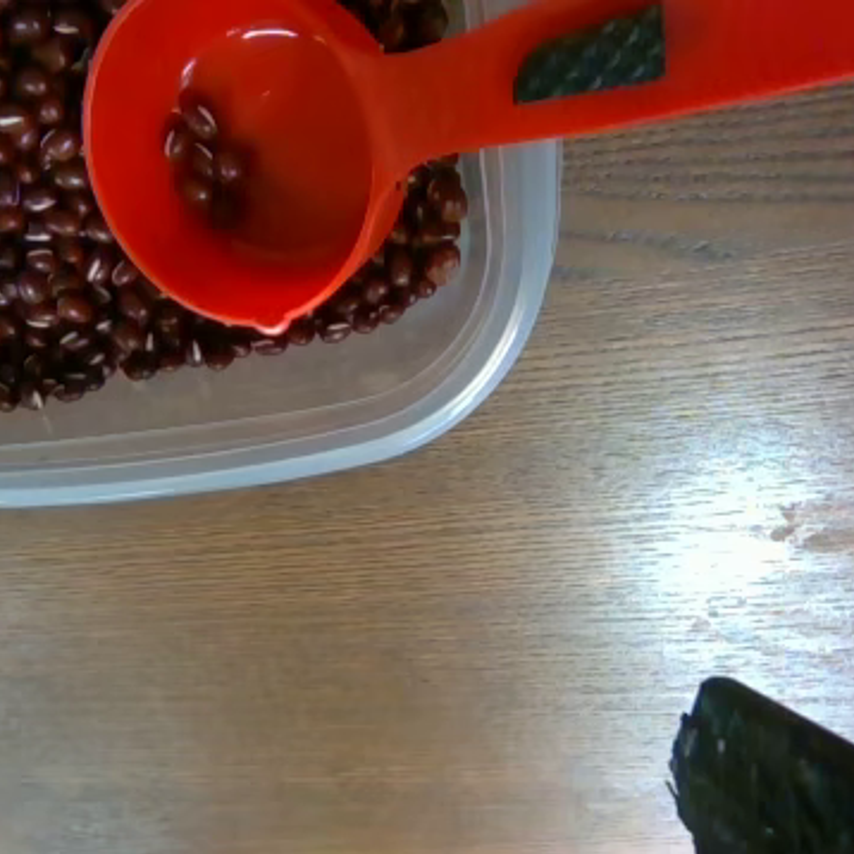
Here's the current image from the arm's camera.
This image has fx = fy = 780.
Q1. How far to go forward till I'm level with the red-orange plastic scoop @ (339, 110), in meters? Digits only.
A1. 0.081

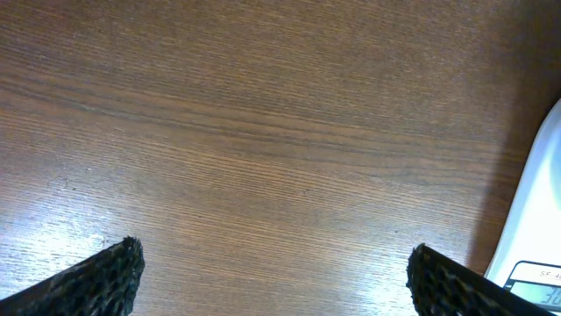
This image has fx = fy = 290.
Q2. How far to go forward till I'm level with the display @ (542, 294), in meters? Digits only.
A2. 0.081

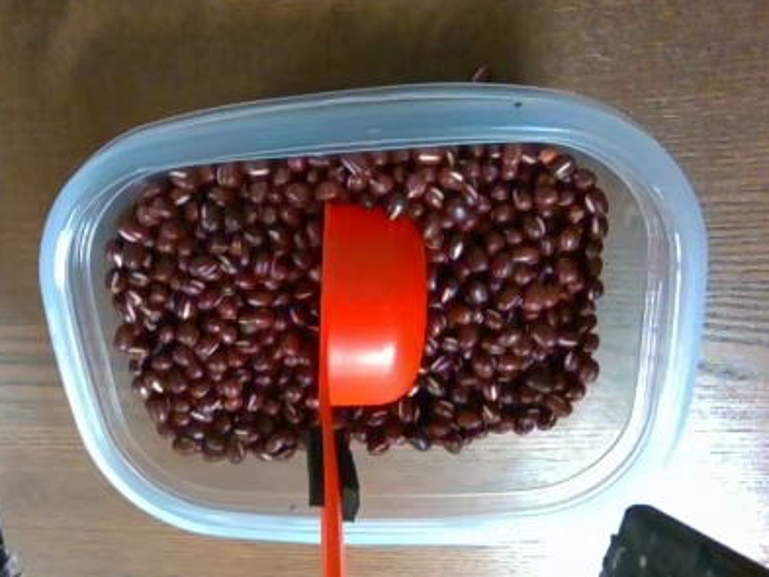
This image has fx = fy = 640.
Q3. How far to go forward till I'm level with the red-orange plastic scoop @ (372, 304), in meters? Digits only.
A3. 0.078

